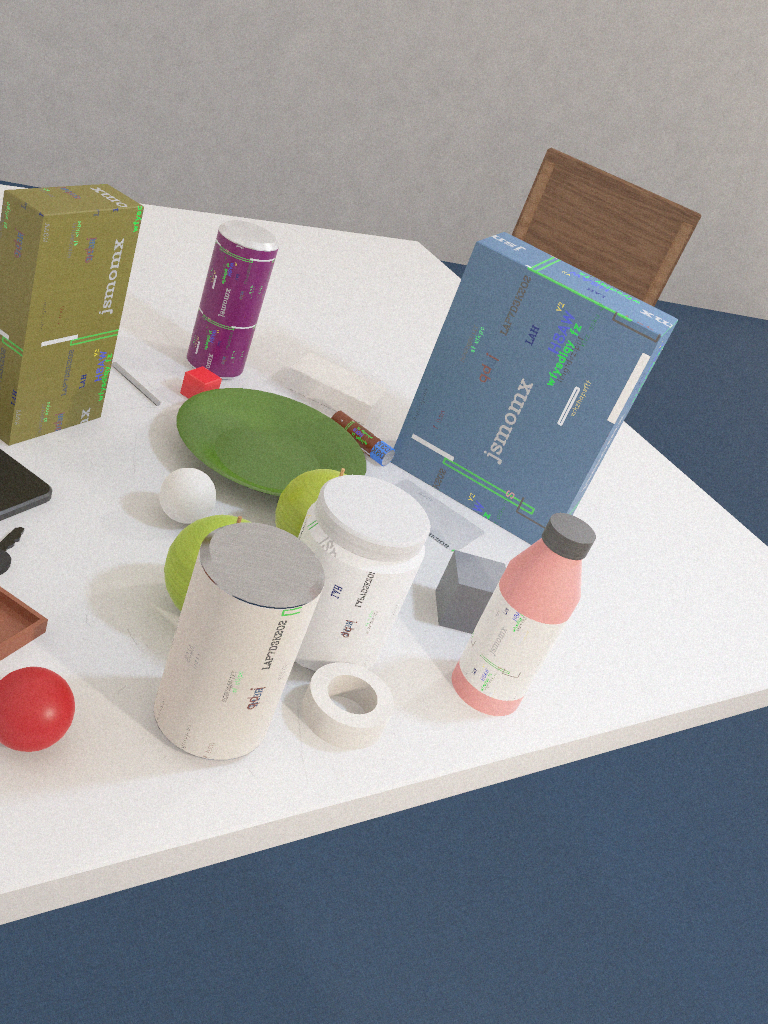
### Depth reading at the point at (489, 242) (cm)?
77.5 centimetres.

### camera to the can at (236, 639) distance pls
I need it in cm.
48.9 centimetres.

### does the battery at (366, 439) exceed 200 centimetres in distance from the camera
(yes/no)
No.

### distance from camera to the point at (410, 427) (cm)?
85.4 centimetres.

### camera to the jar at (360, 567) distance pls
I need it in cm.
57.4 centimetres.

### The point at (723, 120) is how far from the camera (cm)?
437.3 centimetres.

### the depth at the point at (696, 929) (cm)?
170.9 centimetres.

